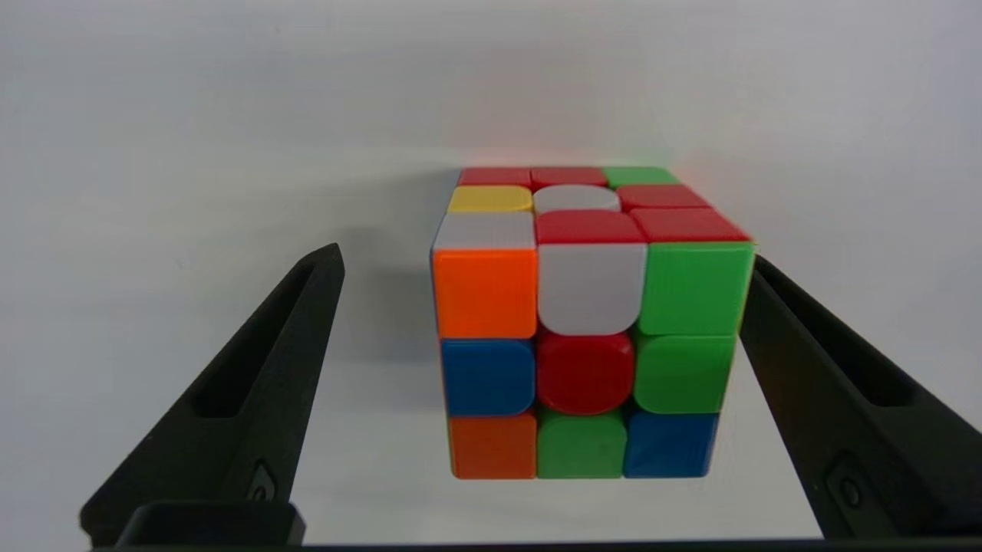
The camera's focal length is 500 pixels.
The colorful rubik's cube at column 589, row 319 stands 5.9 cm high.
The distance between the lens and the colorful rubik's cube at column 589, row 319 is 8.9 cm.
